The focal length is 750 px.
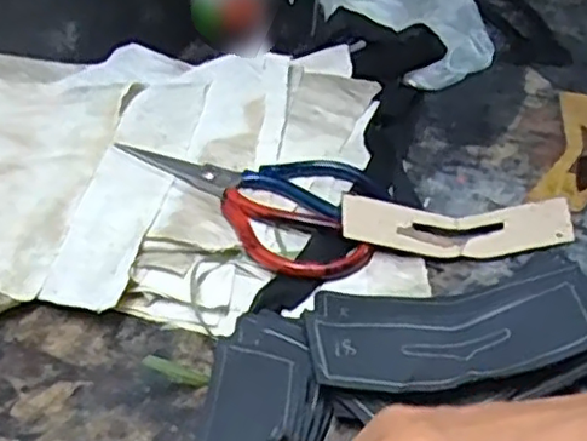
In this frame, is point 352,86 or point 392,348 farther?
point 352,86

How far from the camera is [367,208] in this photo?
0.480 m

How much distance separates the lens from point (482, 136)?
548 millimetres

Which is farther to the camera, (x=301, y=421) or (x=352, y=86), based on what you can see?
(x=352, y=86)

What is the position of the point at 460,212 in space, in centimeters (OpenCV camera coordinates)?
(11.0, -0.5, 48.8)

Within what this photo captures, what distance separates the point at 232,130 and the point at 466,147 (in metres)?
0.170

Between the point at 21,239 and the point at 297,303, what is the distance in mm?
186

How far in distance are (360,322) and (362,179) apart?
13.3 cm

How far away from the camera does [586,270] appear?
43.5 cm

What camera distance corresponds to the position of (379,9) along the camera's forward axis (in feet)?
2.142

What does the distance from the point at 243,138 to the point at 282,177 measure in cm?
5.2

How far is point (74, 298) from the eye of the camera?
17.96 inches

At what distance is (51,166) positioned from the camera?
530mm

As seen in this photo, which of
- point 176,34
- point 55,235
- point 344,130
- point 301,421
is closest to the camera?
point 301,421

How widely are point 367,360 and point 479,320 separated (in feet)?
0.220

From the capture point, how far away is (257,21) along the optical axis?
641 millimetres

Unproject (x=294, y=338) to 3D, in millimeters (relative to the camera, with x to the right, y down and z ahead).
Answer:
(1, 64, 412)

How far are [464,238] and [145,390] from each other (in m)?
0.207

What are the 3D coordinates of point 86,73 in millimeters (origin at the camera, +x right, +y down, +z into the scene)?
(-165, -118, 621)

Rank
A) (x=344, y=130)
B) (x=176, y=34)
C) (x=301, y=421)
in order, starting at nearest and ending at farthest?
(x=301, y=421) → (x=344, y=130) → (x=176, y=34)

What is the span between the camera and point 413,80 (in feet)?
1.963

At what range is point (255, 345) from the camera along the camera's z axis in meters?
0.405

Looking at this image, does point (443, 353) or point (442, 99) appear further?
point (442, 99)
